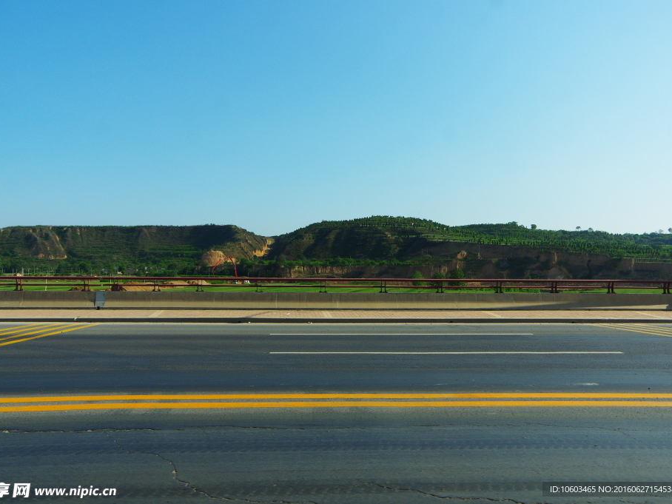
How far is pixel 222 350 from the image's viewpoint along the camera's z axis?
10.1 m

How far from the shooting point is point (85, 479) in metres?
4.09

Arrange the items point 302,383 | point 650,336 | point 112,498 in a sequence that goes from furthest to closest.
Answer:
point 650,336 > point 302,383 > point 112,498

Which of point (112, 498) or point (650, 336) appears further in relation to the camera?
point (650, 336)

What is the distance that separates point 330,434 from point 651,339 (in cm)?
1075

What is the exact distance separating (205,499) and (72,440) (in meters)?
2.07

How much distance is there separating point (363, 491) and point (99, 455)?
2.58 m

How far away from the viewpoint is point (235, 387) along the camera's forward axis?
7.08 m

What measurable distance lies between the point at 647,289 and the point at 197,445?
68003mm

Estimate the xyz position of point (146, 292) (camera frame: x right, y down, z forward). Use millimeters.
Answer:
(-7123, 1544, 17967)

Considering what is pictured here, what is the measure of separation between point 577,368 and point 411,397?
381 cm

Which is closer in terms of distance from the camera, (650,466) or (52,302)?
(650,466)

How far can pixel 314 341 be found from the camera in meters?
11.5

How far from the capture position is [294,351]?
1011 centimetres

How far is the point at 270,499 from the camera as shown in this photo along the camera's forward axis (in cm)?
378

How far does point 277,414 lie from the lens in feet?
19.1

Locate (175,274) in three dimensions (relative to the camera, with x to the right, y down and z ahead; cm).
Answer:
(-2396, 346, 7096)

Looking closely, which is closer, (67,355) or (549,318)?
(67,355)

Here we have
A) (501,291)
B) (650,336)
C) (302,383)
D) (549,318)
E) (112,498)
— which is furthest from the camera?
(501,291)

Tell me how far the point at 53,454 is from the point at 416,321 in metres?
12.2

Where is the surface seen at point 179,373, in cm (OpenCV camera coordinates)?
(-260, 202, 793)

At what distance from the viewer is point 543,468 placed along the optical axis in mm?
4358

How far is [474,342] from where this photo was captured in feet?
37.8
